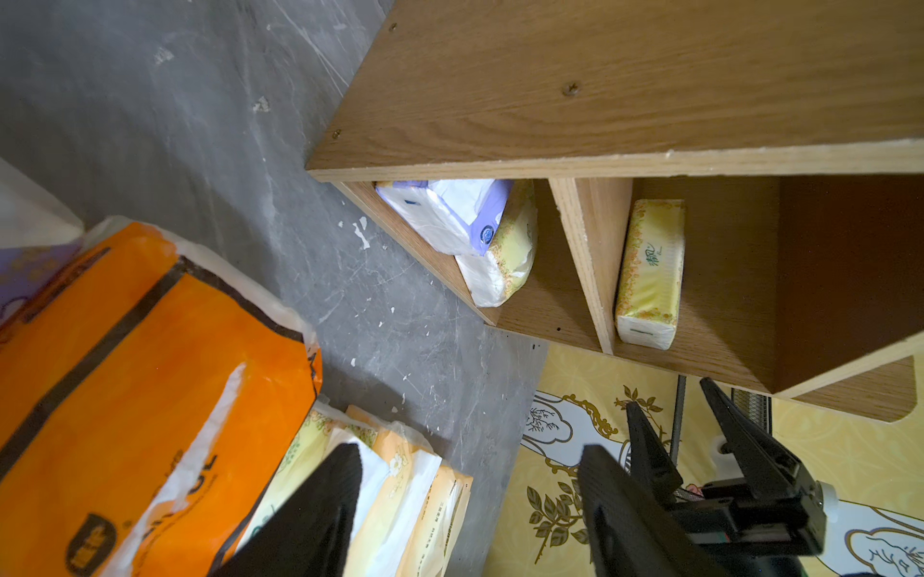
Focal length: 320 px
<question>After going 94 mm forward, am I still short of the cream tissue pack located at 652,261? Answer yes or no.</question>
<answer>Yes</answer>
<question>Does reaching the orange pack located at 161,365 mean moving the hand left or right?</question>
<answer>I'd say left.</answer>
<question>Should you shift left or right to be lined up with the cream tissue pack located at 652,261?</question>
<answer>Right, as far as I can tell.</answer>
<question>Ignoring left-right and up-down, how far ahead of the fingers along the gripper's pointing direction is the orange pack located at 161,365 in millimetres?</question>
<answer>I'd say 17 mm.</answer>
